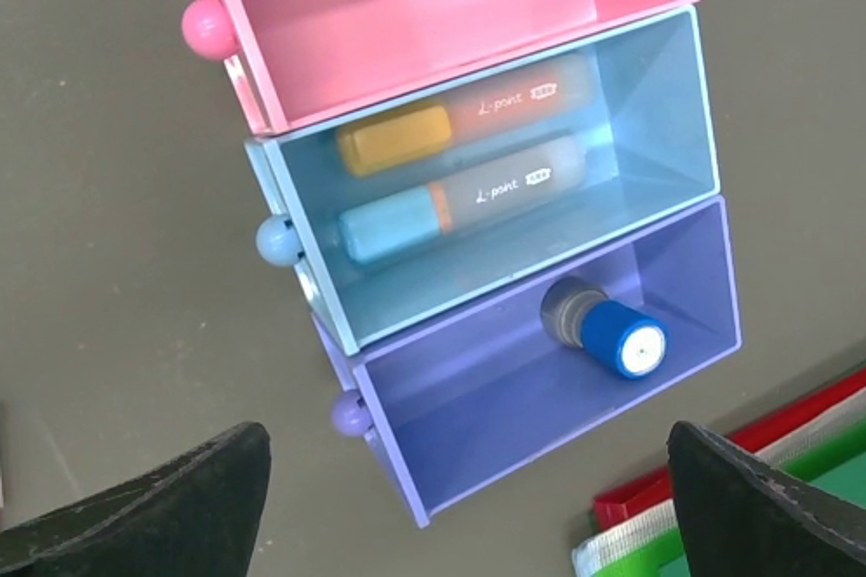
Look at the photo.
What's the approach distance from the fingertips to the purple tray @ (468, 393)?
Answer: Roughly 118 millimetres.
